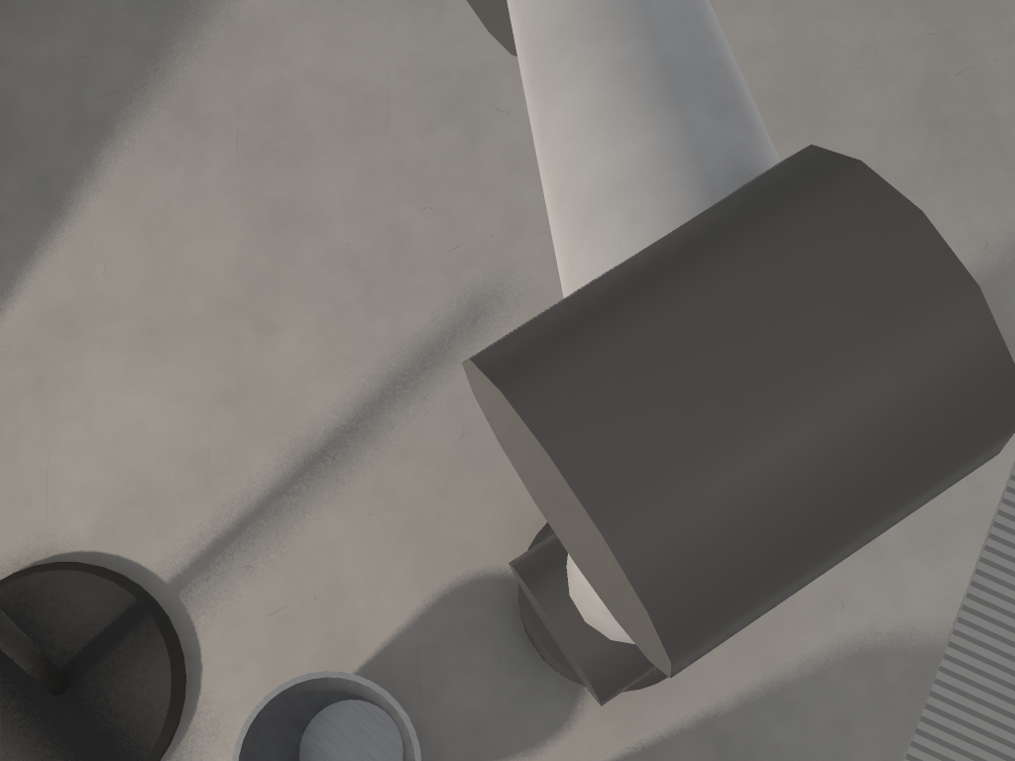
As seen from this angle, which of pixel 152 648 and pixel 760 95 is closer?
pixel 152 648

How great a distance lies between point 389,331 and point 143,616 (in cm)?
21.7

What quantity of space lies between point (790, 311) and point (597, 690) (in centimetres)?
37.7

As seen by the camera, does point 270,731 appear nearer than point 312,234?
Yes

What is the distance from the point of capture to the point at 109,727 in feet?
2.251

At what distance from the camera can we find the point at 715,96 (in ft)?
1.048

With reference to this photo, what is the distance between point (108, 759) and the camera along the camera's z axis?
68.2 cm

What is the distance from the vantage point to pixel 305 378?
29.44 inches

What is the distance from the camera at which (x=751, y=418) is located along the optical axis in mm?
237

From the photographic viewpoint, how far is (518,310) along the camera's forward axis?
75.7 cm

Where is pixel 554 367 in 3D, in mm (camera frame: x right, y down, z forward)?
(9, -3, 246)

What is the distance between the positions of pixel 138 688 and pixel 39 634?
0.211 ft

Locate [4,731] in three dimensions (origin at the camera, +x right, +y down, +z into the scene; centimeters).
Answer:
(-27.7, 19.3, 68.5)

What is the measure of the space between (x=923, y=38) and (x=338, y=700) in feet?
1.793

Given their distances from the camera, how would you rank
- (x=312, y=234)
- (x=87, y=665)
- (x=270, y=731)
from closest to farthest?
(x=270, y=731) < (x=87, y=665) < (x=312, y=234)

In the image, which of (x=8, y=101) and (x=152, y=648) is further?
(x=8, y=101)

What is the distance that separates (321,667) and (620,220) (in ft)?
1.594

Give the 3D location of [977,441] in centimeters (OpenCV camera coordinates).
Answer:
(9.7, 1.3, 25.6)

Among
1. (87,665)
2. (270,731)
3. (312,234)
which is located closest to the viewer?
(270,731)

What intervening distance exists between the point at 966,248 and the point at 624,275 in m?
0.571

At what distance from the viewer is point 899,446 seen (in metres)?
0.245

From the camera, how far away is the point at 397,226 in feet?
2.523

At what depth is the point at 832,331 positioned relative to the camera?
0.790 ft
